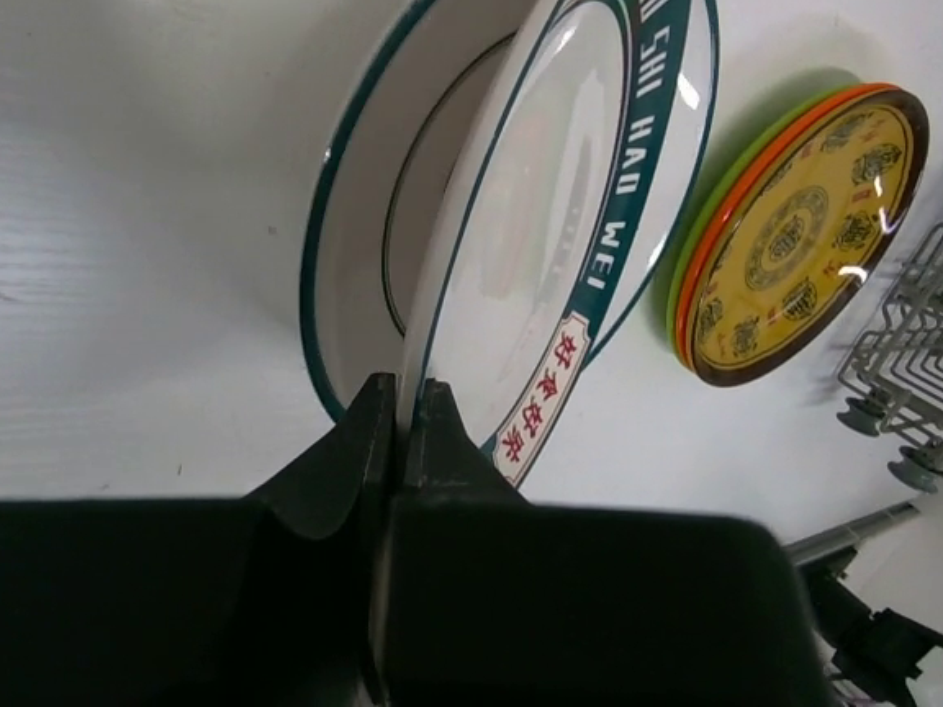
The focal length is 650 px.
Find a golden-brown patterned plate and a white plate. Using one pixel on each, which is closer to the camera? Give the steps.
Golden-brown patterned plate: pixel (817, 220), depth ≈ 31.0 cm
White plate: pixel (578, 166), depth ≈ 21.2 cm
Depths: 21.2 < 31.0
Answer: white plate
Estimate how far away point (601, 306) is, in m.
0.251
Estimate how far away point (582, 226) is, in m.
0.227
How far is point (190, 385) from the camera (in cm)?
20.4
